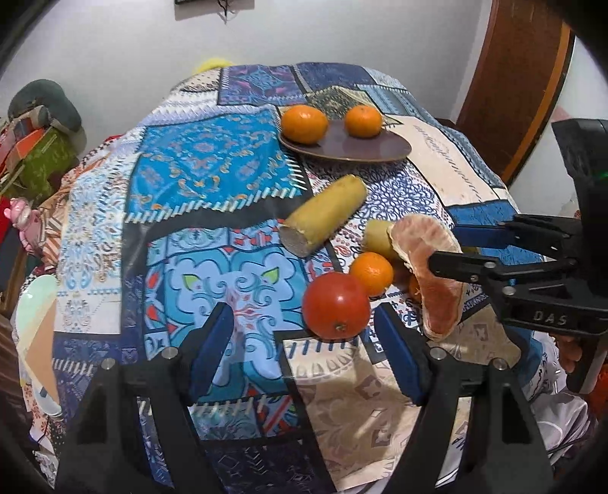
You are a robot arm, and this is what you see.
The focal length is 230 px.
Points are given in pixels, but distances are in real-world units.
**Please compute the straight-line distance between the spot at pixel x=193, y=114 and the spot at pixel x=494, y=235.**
roughly 19.5 inches

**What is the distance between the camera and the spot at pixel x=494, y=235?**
roughly 5.4 inches

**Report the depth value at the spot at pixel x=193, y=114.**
roughly 14.5 inches

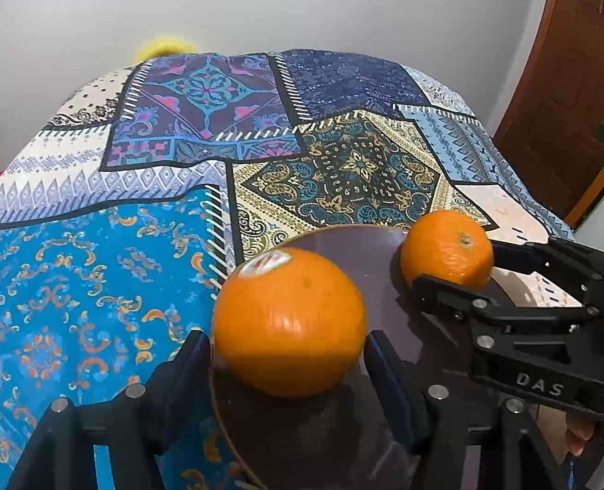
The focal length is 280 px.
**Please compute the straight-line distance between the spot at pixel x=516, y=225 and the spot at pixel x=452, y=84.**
roughly 62.1 inches

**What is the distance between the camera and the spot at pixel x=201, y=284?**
roughly 5.9 inches

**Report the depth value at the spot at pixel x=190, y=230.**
roughly 7.1 inches

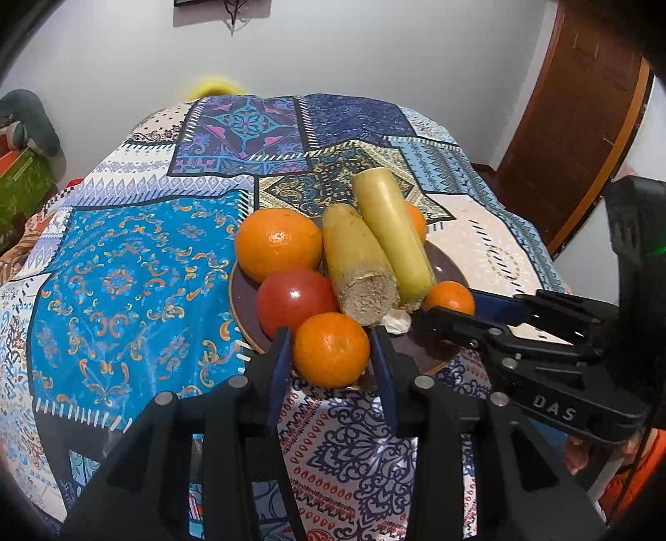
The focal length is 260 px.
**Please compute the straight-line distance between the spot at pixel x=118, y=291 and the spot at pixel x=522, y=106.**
roughly 92.2 inches

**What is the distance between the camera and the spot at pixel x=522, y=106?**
roughly 49.6 inches

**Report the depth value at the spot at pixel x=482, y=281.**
roughly 9.2 inches

